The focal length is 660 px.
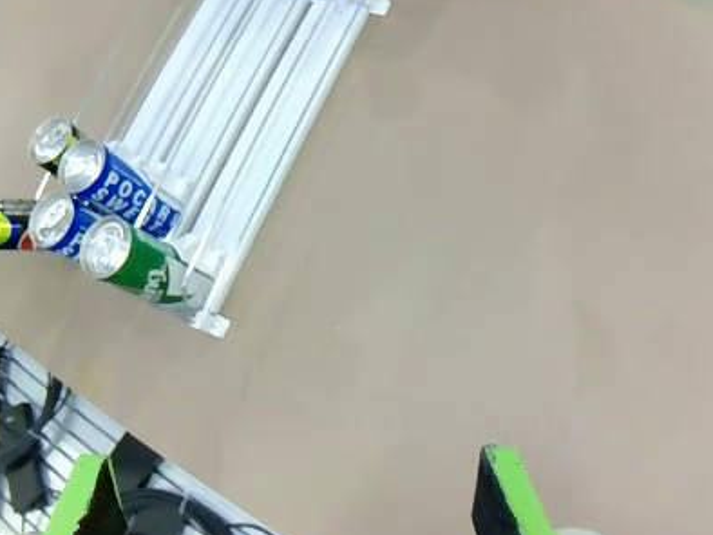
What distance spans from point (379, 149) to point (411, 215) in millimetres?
75

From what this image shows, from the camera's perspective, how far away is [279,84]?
65.0 centimetres

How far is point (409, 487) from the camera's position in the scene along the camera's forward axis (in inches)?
20.14

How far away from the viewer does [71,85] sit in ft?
2.519

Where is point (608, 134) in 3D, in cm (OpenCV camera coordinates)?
(21.8, -11.3, 53.4)

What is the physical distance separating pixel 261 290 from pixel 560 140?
299mm

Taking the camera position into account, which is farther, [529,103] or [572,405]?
[529,103]

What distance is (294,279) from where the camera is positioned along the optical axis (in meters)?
0.592

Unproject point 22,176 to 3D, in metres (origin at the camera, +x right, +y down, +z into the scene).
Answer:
(-0.420, -0.115, 0.755)

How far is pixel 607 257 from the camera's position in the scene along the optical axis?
0.511 meters

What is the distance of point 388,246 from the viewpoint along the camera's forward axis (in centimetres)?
57.2

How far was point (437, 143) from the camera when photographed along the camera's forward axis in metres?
0.584

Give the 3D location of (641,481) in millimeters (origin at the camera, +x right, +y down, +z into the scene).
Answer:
(220, 163, 457)

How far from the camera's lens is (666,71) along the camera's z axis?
1.741 feet

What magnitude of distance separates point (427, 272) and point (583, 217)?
139 millimetres

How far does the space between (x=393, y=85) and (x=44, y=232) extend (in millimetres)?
346

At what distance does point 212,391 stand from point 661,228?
1.367 feet

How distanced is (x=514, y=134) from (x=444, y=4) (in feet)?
0.539

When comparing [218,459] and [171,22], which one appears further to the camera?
[171,22]

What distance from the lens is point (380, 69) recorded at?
0.623 meters

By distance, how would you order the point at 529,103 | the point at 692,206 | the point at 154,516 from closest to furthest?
the point at 692,206 → the point at 529,103 → the point at 154,516

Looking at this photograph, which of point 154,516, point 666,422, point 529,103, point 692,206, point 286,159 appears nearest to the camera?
point 666,422

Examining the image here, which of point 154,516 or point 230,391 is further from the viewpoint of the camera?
point 154,516
